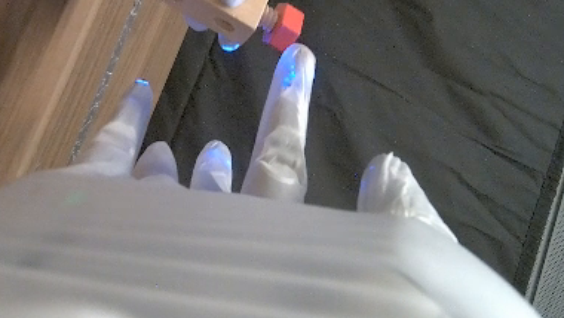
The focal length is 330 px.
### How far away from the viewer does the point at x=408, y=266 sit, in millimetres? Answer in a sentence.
It's 70 millimetres away.

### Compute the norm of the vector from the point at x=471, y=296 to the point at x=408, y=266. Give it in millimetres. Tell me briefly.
Close to 12 millimetres.

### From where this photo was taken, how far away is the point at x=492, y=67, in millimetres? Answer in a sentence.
It's 745 millimetres away.

